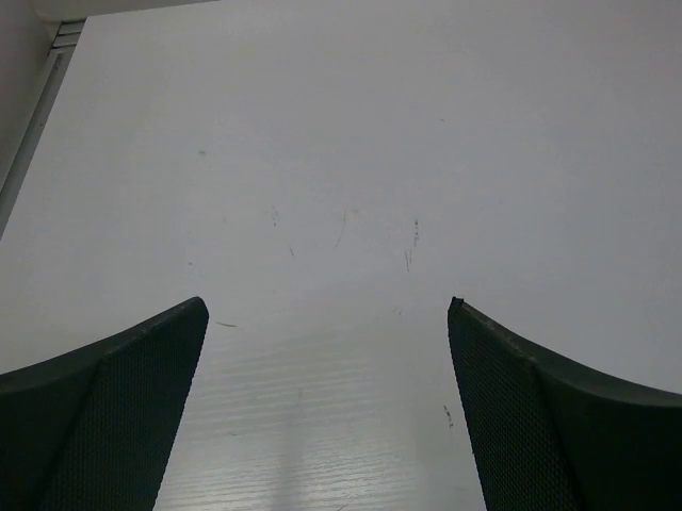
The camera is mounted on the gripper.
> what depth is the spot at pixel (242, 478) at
~0.214 m
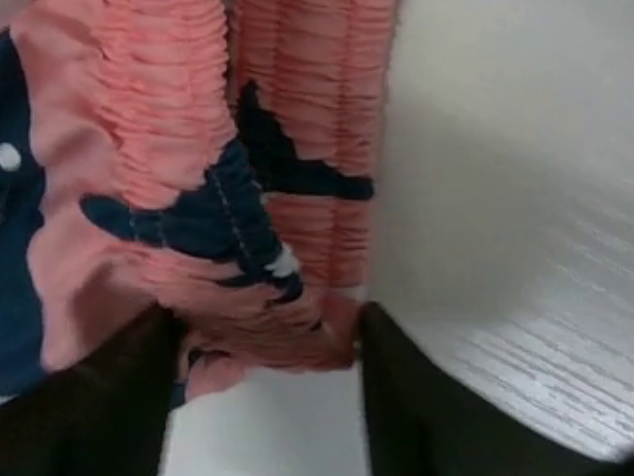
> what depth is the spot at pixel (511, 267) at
~0.143 m
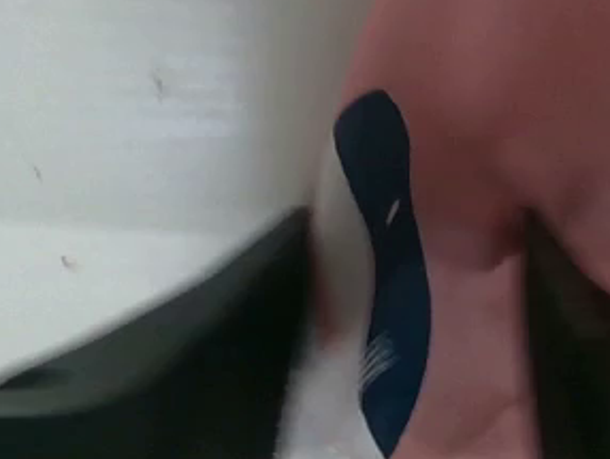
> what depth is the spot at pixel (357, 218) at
~0.148 m
